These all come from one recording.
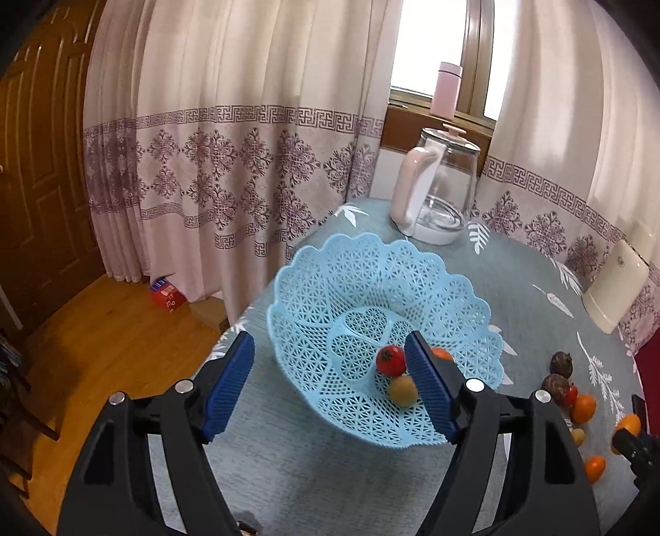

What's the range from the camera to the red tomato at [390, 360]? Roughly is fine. about 199 mm
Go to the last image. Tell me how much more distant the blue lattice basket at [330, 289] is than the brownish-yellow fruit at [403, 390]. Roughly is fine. about 80 mm
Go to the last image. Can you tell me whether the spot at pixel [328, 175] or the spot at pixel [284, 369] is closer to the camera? the spot at pixel [284, 369]
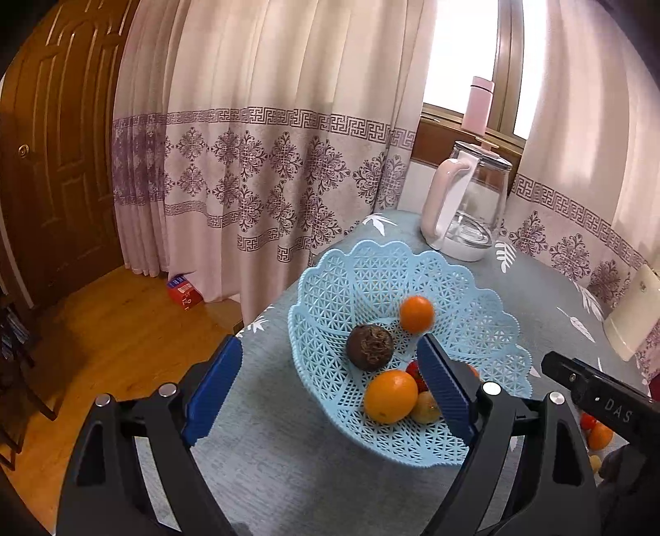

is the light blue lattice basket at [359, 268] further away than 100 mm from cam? yes
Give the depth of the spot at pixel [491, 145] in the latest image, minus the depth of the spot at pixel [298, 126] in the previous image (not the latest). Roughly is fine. -243 mm
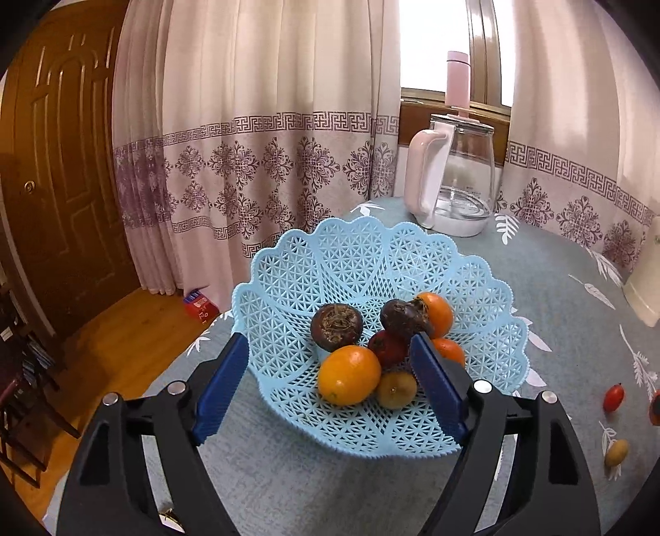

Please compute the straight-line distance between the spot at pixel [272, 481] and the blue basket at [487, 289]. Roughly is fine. about 220 mm
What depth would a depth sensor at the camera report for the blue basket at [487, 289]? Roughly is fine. about 193 mm
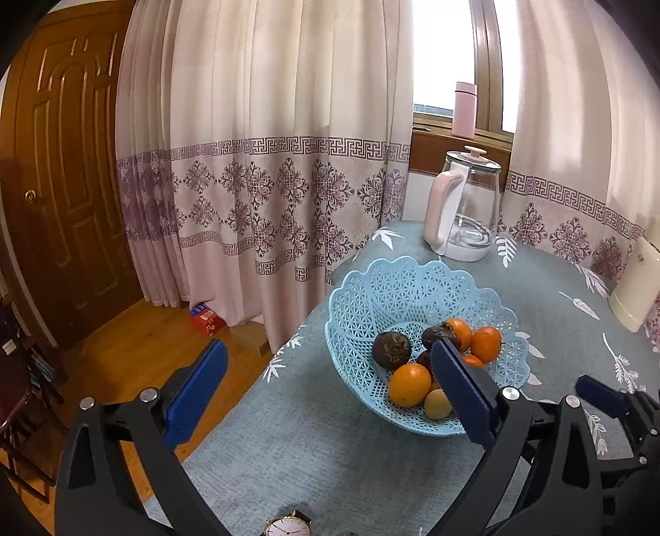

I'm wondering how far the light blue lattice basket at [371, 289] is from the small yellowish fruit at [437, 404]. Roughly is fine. about 152 mm
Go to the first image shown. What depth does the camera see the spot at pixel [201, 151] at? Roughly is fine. about 735 mm
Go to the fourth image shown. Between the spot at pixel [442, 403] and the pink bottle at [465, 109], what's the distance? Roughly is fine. about 667 mm
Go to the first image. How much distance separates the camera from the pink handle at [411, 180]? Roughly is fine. about 340 mm
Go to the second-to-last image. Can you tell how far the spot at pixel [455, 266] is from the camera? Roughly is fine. about 224 mm
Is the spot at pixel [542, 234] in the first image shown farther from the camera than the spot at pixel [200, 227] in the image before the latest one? no
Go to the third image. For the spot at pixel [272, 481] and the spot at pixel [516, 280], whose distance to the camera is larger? the spot at pixel [516, 280]
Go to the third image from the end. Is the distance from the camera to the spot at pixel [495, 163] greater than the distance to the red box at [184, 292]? no
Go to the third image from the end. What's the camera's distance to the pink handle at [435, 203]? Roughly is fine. about 337 mm
